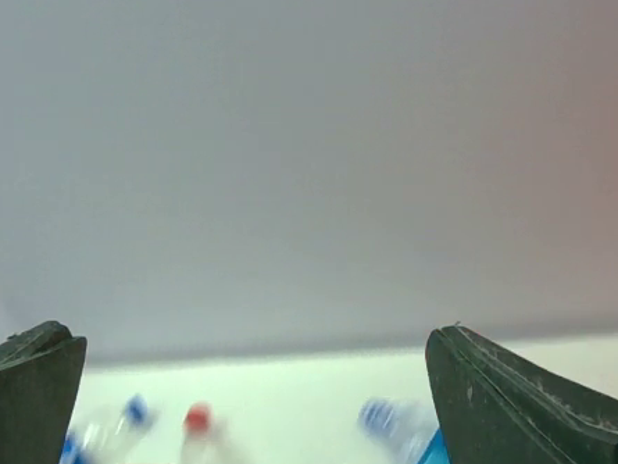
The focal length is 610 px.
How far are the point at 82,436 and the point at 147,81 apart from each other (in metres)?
0.47

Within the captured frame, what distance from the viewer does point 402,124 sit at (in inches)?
23.27

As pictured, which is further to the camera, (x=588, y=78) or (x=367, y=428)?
(x=367, y=428)

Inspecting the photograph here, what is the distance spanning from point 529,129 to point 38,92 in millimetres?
517

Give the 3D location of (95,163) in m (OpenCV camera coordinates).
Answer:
(-0.256, -0.082, 0.708)

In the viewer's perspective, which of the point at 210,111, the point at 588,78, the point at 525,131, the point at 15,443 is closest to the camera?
the point at 15,443

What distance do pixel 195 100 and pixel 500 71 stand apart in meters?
0.30

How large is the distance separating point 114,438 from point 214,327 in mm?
200

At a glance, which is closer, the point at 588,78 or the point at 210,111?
the point at 588,78

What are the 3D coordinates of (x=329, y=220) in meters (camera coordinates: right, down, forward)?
(0.022, -0.013, 0.678)

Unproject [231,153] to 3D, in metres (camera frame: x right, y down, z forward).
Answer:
(-0.085, -0.084, 0.655)

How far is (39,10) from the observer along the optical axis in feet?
1.97

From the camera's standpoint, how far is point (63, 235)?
0.80 metres

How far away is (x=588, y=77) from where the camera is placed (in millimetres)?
529

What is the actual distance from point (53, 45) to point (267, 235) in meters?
0.31

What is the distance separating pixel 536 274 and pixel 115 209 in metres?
0.50

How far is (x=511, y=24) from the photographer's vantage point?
0.52m

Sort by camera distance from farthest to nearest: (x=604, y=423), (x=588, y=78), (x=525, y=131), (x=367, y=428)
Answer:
(x=367, y=428)
(x=525, y=131)
(x=588, y=78)
(x=604, y=423)

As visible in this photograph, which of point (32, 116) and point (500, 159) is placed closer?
point (500, 159)

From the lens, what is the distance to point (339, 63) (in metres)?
0.57

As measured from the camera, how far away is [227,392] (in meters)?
0.81

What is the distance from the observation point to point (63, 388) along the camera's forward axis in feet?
0.44

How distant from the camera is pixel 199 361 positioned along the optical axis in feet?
2.89
